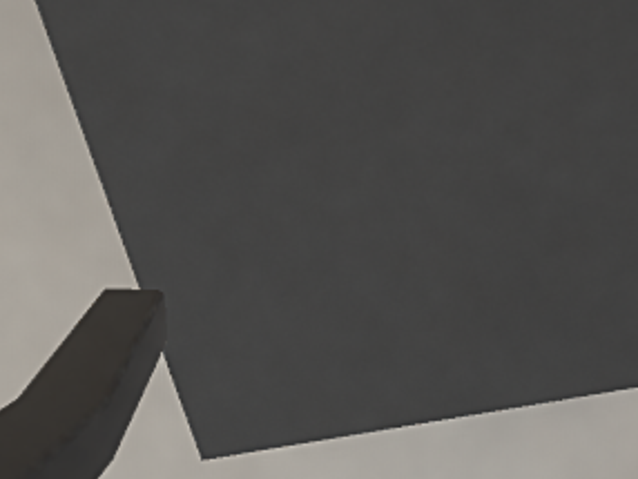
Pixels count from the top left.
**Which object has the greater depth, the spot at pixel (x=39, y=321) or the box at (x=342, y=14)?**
the spot at pixel (x=39, y=321)

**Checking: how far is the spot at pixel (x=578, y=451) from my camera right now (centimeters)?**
approx. 26.3cm

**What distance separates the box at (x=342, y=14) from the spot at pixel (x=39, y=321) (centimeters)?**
approx. 14.2cm

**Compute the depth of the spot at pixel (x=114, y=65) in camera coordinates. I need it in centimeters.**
approx. 17.0cm

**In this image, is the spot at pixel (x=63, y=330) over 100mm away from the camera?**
yes

